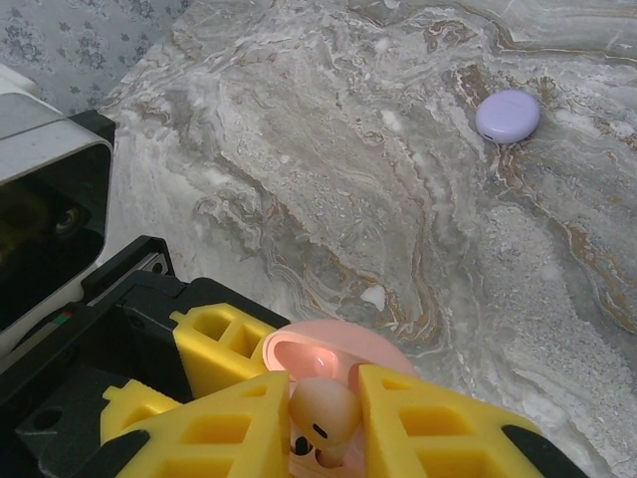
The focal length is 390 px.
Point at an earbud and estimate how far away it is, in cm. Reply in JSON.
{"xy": [325, 413], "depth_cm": 8.4}
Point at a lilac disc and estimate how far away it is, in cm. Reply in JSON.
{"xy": [508, 117], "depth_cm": 32.0}
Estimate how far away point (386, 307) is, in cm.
30.5
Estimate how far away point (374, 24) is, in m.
0.451
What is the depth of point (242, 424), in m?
0.070
